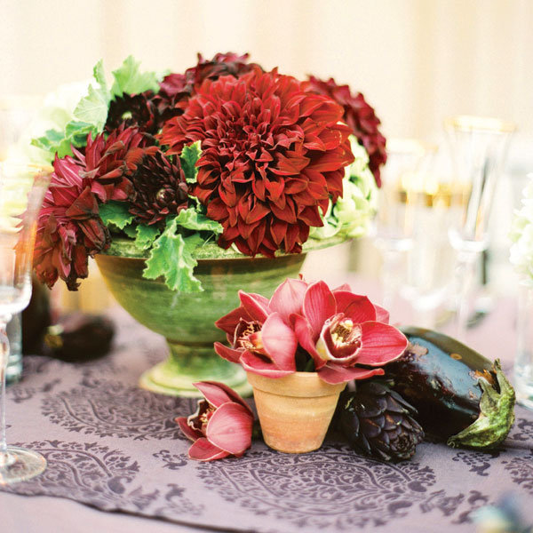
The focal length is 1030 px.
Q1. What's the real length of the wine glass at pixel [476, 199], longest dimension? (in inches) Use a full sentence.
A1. The estimate for the length of the wine glass at pixel [476, 199] is 8.1 inches.

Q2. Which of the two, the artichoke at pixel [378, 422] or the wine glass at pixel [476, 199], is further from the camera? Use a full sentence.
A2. Of the artichoke at pixel [378, 422] and the wine glass at pixel [476, 199], the one sitting further away is the wine glass.

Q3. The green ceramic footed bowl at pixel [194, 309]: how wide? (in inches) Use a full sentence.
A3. The green ceramic footed bowl at pixel [194, 309] is approximately 7.4 inches in width.

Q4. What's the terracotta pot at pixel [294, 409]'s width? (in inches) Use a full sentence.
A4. Width-wise, the terracotta pot at pixel [294, 409] comes in at 2.5 inches.

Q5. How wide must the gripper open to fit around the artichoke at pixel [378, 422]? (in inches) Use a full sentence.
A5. Side to side, the width of the artichoke at pixel [378, 422] is about 2.1 inches.

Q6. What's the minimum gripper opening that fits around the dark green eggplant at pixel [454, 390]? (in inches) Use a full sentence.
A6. The dark green eggplant at pixel [454, 390] has a width of 2.9 inches.

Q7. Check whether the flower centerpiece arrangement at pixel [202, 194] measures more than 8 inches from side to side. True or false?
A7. True.

